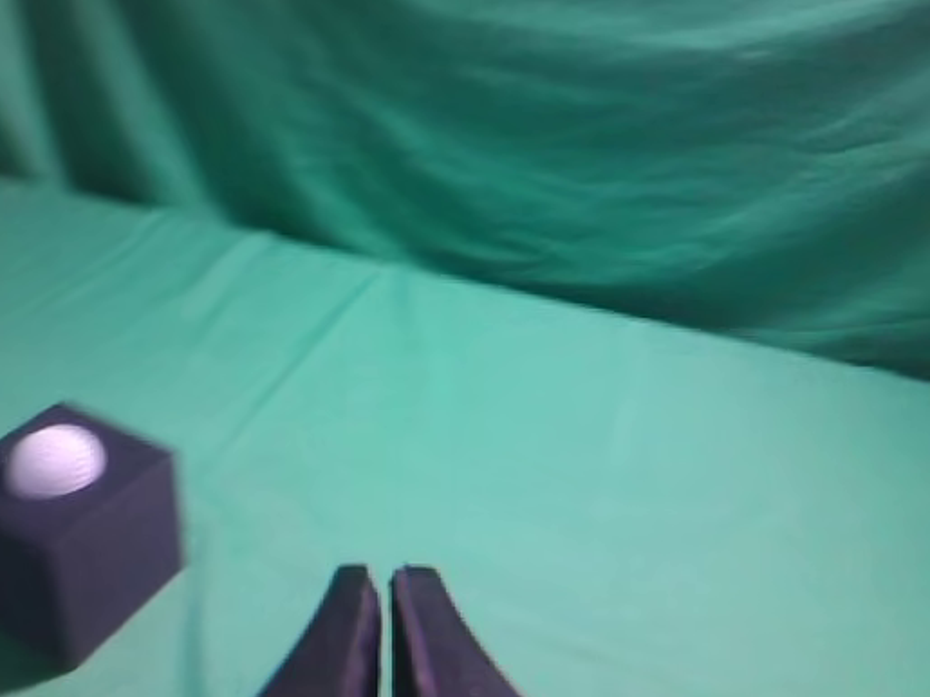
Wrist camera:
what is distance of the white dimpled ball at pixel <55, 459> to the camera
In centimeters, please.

Around 41.5cm.

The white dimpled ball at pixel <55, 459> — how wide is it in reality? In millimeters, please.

Close to 46mm.

